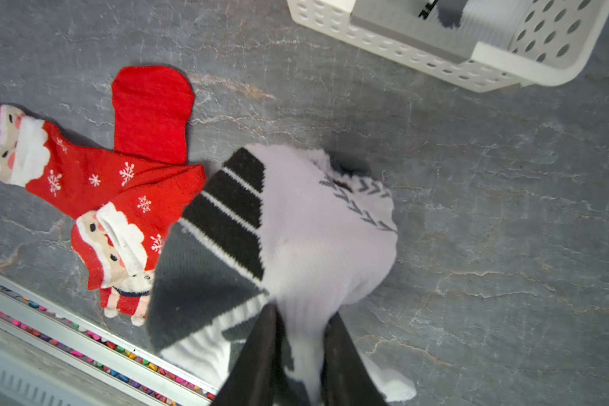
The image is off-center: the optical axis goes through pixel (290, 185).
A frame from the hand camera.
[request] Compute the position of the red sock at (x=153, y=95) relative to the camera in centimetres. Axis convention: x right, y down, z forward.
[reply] (-14.5, -7.9, 25.2)
